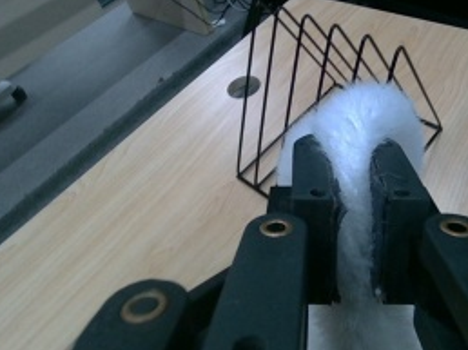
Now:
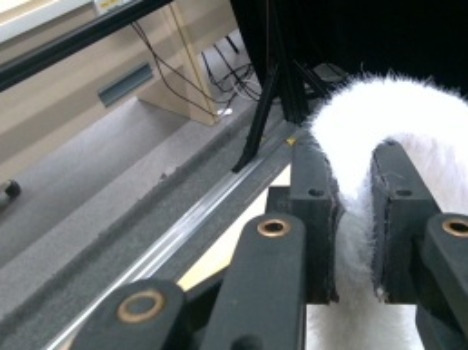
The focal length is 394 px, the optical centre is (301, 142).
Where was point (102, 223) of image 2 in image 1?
[106, 121]
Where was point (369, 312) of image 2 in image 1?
moved
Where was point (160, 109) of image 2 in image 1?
[155, 21]
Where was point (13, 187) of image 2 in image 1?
[19, 92]
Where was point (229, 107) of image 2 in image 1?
[223, 18]
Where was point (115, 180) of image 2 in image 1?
[115, 84]
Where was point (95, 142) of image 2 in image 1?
[93, 52]
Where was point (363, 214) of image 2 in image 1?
moved
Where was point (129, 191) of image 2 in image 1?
[129, 93]
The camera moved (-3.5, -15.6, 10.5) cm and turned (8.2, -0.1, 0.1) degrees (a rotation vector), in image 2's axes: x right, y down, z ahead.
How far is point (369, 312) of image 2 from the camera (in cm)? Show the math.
Match in image 1: it moved, so can't triangulate
Depth by eye ≈ 9.3 cm
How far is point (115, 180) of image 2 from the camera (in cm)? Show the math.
Match in image 1: (115, 84)
Lens distortion: small
Corrected for the turn = (115, 84) rotated by (-8.2, 0.1, -0.1) degrees = (118, 141)
Shift in y = 141 - 180 = -39 px
Pixels from centre = 141 - 142 = -1 px
Depth = (focal length · move down - pixels from centre · move ahead) / shift = (394 · (-15.6) - (-1) · 10.5) / (-39) = (-6146.4 - (-10.5)) / (-39) = -6135.9 / (-39) = 157.3 cm
